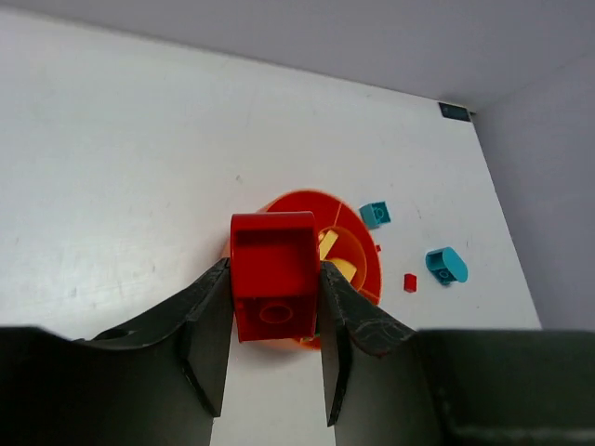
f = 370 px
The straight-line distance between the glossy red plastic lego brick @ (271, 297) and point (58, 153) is 295 millimeters.
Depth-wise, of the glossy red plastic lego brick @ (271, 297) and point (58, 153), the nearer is the glossy red plastic lego brick @ (271, 297).
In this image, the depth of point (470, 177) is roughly 715 millimeters.
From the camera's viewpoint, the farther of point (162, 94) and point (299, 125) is point (299, 125).
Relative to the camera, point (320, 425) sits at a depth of 395 millimeters.
